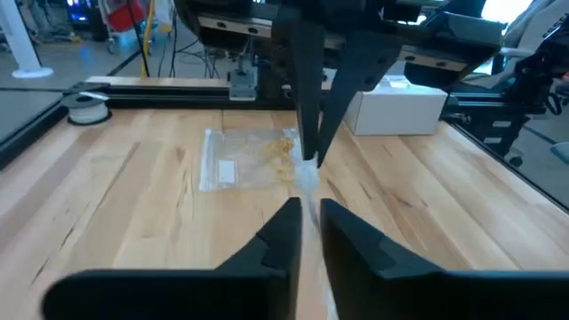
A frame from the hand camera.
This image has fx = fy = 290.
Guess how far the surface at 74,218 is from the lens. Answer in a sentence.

Along the camera's viewing axis, the surface at 74,218 is 30.6 cm out.

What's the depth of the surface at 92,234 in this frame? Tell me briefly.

The surface at 92,234 is at a depth of 29.1 cm.

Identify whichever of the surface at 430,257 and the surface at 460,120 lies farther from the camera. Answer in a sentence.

For the surface at 430,257 versus the surface at 460,120, the deeper object is the surface at 460,120.

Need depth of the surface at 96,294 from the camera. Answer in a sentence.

Along the camera's viewing axis, the surface at 96,294 is 3.5 cm out.

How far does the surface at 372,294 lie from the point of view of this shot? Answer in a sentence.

Looking through the camera, the surface at 372,294 is about 5.9 cm away.

